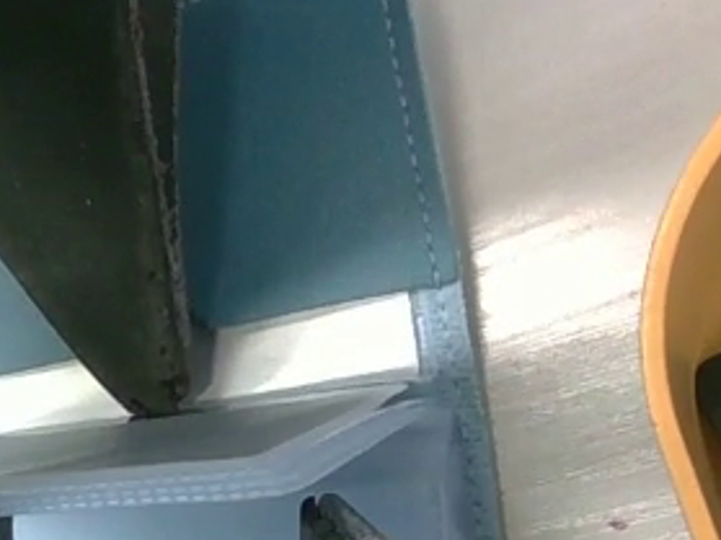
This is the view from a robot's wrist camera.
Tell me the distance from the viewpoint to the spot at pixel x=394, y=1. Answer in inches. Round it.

7 in.

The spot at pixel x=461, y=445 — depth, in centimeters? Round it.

17 cm.

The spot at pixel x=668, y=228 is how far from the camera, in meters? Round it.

0.13 m.

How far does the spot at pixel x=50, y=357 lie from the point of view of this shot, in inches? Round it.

8 in.

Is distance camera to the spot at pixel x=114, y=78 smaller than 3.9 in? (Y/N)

N.

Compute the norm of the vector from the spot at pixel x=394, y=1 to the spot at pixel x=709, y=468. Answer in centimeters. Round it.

9 cm.

